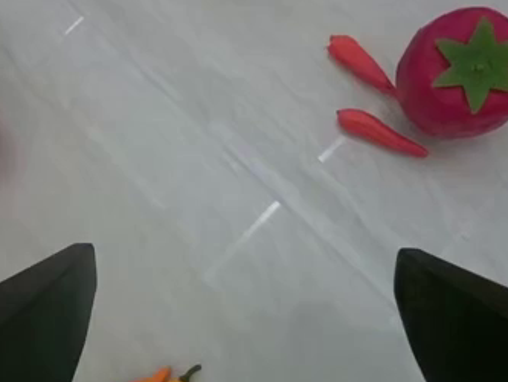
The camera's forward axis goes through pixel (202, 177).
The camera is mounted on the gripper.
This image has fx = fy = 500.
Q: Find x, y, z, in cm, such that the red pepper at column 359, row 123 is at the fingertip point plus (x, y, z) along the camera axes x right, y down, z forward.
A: (8.3, -5.3, 19.1)
